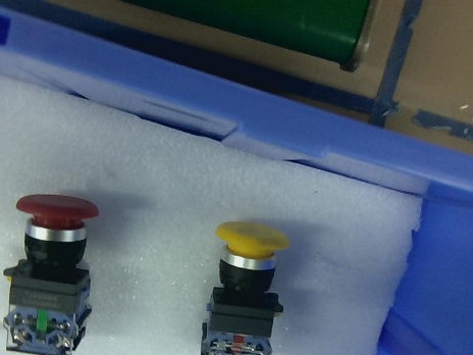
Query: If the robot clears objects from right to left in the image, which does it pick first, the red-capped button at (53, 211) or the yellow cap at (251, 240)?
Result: the yellow cap
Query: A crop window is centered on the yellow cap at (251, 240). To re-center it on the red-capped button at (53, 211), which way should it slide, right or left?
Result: left
